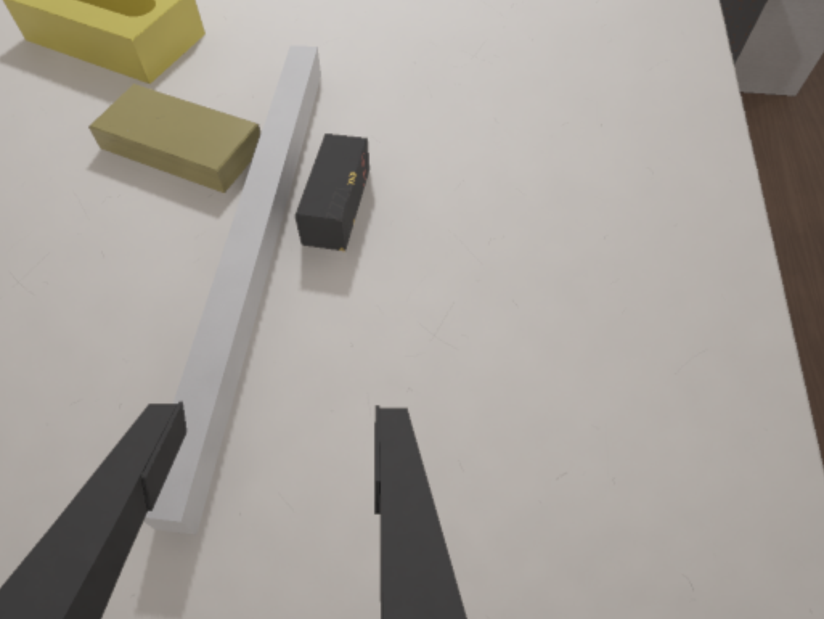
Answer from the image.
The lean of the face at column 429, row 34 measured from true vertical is 90 degrees.
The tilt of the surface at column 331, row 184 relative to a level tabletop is 0 degrees.
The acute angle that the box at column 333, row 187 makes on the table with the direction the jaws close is 79 degrees.
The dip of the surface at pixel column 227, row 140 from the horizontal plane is 1 degree.
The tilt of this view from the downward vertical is 33 degrees.
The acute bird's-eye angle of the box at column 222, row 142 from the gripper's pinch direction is 26 degrees.
